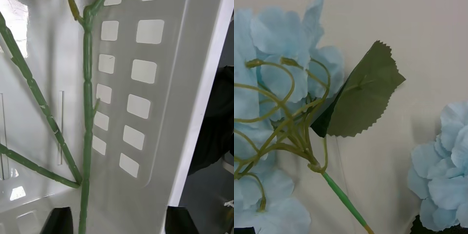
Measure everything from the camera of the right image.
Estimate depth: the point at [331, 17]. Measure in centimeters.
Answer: Roughly 22.1 centimeters.
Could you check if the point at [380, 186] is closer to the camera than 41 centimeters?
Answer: yes
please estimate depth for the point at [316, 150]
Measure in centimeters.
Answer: The camera is 17.3 centimeters from the point at [316, 150].
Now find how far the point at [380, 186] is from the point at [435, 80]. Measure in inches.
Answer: 5.5 inches or so.
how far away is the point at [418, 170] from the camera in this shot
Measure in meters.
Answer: Somewhere near 0.193 meters.
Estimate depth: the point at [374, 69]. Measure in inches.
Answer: About 7.3 inches from the camera.
